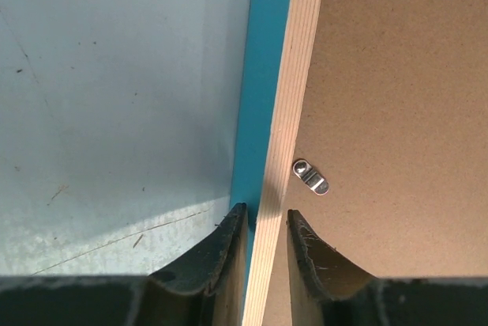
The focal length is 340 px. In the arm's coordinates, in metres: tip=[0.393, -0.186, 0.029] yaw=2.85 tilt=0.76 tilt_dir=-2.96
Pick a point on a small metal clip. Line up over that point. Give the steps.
Small metal clip: pixel (304, 170)
Spot straight below the gripper: (269, 216)
Offset right in the image ≈ 0.026 m
Offset up in the image ≈ 0.011 m
Image right, in the arm's axes = (cos(yaw), sin(yaw)) = (cos(2.85), sin(2.85)) = (-0.958, 0.287)
Image up, in the arm's axes = (-sin(yaw), cos(yaw)) = (-0.287, -0.958)
Move = offset right × image right + offset up × image up = 0.026 × (-0.958, 0.287) + 0.011 × (-0.287, -0.958) = (-0.028, -0.003) m
Target = tip + move = (0.393, -0.186) + (-0.028, -0.003) = (0.365, -0.189) m
Distance to move = √((-0.028)² + (-0.003)²) = 0.028 m
Lined up before the move (within 0.02 m)? 0.028 ≥ 0.02, so no
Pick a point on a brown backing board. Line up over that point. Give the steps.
Brown backing board: pixel (451, 138)
Spot straight below the gripper: (269, 216)
Offset right in the image ≈ 0.116 m
Offset up in the image ≈ 0.010 m
Image right, in the arm's axes = (cos(yaw), sin(yaw)) = (cos(2.85), sin(2.85)) = (-0.958, 0.287)
Image up, in the arm's axes = (-sin(yaw), cos(yaw)) = (-0.287, -0.958)
Move = offset right × image right + offset up × image up = 0.116 × (-0.958, 0.287) + 0.010 × (-0.287, -0.958) = (-0.114, 0.024) m
Target = tip + move = (0.393, -0.186) + (-0.114, 0.024) = (0.279, -0.162) m
Distance to move = √((-0.114)² + 0.024²) = 0.116 m
Lined up before the move (within 0.02 m)? 0.116 ≥ 0.02, so no
